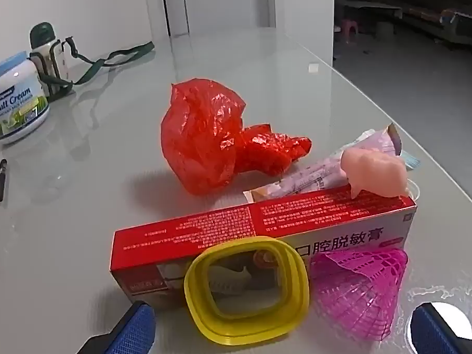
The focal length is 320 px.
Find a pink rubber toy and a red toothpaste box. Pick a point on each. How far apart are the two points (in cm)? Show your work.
Pink rubber toy: pixel (371, 170), depth ≈ 20.0 cm
Red toothpaste box: pixel (152, 257), depth ≈ 18.3 cm
Difference in the image plane ≈ 14.8 cm
Depth difference = 20.0 - 18.3 = 1.7 cm
Total distance = √(difference in the image plane² + depth difference²) = √(14.8² + 1.7²) = 14.9 cm
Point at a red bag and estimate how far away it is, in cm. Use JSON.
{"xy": [206, 144], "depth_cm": 24.7}
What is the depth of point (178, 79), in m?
0.567
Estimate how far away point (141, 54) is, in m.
0.757
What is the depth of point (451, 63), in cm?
309.7
